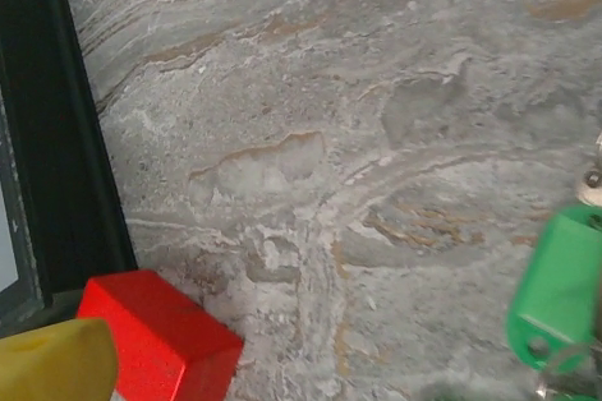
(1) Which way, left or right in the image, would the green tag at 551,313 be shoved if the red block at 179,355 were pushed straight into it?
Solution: right
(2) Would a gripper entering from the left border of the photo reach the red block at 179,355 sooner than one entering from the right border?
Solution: yes
